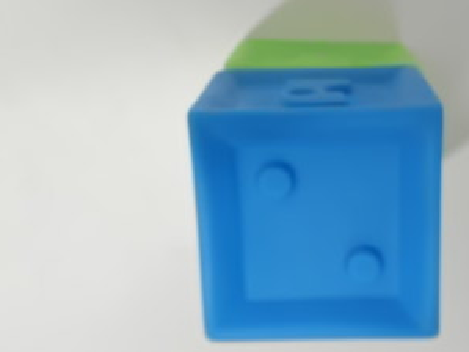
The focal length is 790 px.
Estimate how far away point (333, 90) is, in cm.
19.2
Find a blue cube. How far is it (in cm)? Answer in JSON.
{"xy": [317, 162], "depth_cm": 17.1}
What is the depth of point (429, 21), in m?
0.263
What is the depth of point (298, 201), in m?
0.174
